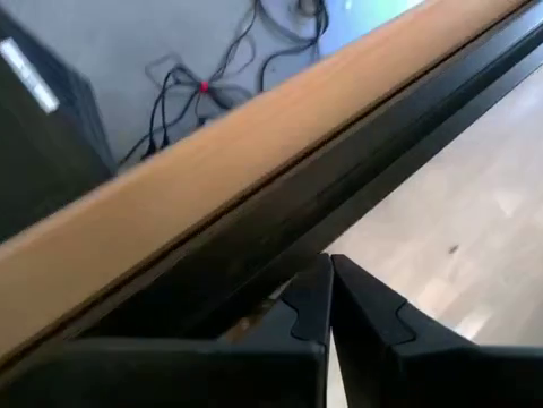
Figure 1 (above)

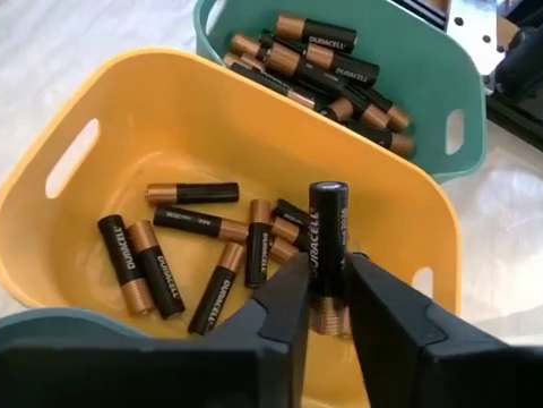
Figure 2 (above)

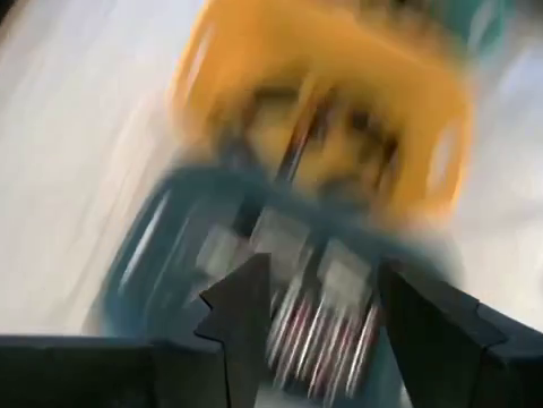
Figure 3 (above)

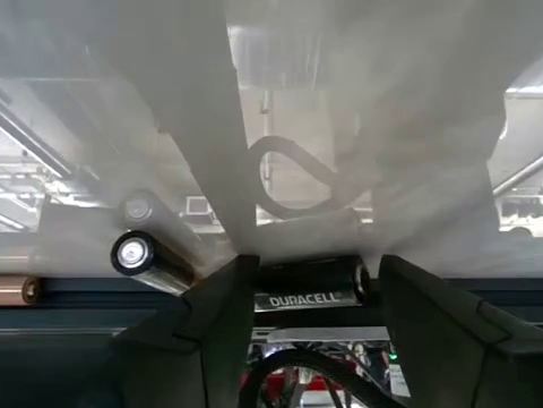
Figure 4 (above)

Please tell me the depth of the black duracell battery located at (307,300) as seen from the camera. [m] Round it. 0.11 metres
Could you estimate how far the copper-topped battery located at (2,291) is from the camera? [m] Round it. 0.12 metres
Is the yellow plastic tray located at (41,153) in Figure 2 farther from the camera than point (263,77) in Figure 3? no
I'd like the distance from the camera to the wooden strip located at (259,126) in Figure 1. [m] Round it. 0.09 metres
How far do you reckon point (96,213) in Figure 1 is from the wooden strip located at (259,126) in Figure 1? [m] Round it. 0.04 metres
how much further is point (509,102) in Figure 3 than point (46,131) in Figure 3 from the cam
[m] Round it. 0.08 metres
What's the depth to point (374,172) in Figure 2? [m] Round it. 0.17 metres
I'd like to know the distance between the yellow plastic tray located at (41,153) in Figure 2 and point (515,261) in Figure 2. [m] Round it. 0.28 metres
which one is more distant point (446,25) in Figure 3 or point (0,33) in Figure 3 point (446,25) in Figure 3
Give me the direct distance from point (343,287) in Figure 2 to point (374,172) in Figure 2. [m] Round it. 0.08 metres
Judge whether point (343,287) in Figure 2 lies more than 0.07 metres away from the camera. yes
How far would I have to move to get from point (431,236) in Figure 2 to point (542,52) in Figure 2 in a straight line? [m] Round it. 0.21 metres
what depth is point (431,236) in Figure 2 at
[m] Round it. 0.16 metres
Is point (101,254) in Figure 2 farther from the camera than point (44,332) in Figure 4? yes
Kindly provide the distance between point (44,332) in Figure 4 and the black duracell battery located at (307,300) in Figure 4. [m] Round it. 0.10 metres
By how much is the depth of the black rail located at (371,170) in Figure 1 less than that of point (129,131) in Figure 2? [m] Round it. 0.06 metres
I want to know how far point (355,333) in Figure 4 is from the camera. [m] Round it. 0.13 metres
